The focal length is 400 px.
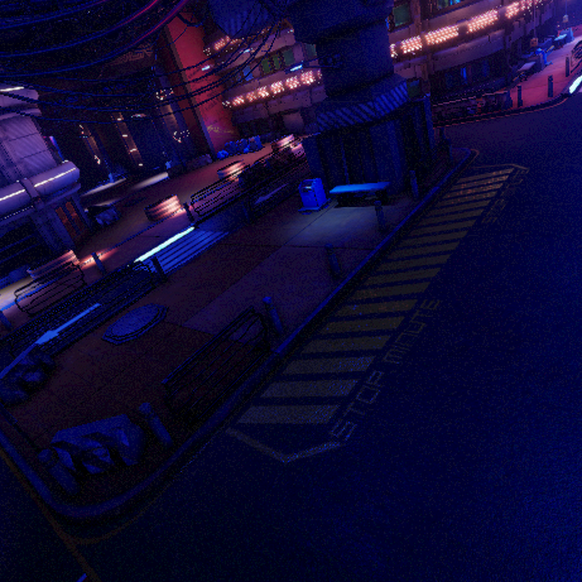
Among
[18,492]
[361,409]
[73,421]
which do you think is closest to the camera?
[361,409]

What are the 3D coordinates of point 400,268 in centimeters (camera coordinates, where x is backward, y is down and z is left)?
(-1142, -65, -308)

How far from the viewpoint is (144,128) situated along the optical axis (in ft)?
140

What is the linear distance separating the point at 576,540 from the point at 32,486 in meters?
9.43

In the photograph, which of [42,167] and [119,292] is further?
[42,167]

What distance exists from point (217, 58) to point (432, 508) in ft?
135

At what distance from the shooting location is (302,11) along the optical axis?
48.3ft

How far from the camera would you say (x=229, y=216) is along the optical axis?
2132 centimetres

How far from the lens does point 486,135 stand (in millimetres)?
19770

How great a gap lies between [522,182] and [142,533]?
48.5 feet

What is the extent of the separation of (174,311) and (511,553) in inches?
416

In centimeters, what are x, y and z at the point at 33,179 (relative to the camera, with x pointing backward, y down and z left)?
(-2174, -609, 1410)

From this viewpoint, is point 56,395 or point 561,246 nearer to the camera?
point 561,246

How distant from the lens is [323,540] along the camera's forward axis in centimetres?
569

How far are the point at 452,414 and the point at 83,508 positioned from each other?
21.8ft

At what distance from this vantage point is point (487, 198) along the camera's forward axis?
13.6m

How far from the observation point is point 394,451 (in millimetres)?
6559

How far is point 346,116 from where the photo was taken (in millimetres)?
15973

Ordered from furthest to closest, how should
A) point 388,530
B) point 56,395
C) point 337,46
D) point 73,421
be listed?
point 337,46 → point 56,395 → point 73,421 → point 388,530

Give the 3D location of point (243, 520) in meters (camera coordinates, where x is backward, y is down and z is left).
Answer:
(-6.30, 3.56, 0.75)

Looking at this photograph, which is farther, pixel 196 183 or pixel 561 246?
pixel 196 183

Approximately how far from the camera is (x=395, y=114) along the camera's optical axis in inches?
636

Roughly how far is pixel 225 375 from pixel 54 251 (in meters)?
19.9
